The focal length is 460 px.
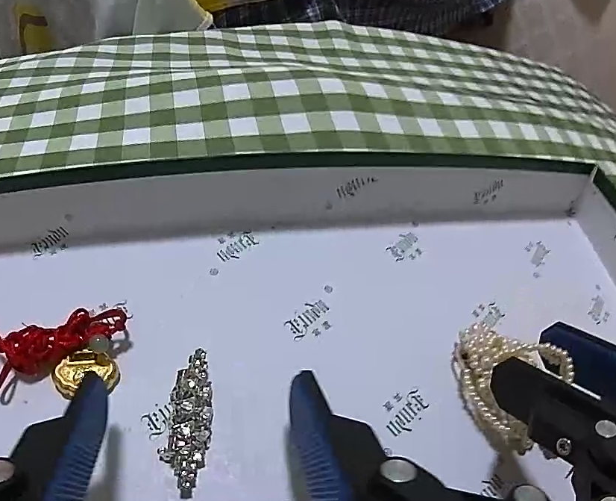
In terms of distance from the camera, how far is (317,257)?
0.604 ft

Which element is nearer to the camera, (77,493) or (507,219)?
(77,493)

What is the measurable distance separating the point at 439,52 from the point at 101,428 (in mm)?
445

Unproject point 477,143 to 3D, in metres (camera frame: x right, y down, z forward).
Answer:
(0.110, -0.066, 0.273)

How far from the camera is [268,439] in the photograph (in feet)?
0.433

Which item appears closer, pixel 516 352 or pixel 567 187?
pixel 516 352

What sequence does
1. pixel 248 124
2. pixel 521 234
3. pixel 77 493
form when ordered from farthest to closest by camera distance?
pixel 248 124, pixel 521 234, pixel 77 493

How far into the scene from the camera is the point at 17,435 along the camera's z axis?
0.114 meters

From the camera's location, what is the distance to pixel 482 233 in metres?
0.213

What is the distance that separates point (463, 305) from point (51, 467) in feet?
0.521

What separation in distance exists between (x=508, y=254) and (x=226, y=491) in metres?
0.163

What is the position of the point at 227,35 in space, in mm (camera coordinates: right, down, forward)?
(-61, -183, 356)

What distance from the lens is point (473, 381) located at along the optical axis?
0.153 metres

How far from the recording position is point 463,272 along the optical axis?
19.3 centimetres

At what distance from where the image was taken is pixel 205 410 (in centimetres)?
13.4

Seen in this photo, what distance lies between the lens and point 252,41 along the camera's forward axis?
35.5cm

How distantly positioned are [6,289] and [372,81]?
24.2 cm

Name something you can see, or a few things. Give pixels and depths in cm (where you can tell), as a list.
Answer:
- pearls (478, 385): 15.0 cm
- white tray (274, 210): 18.6 cm
- gold ingot (80, 366)
- green checked tablecloth (199, 101): 24.7 cm
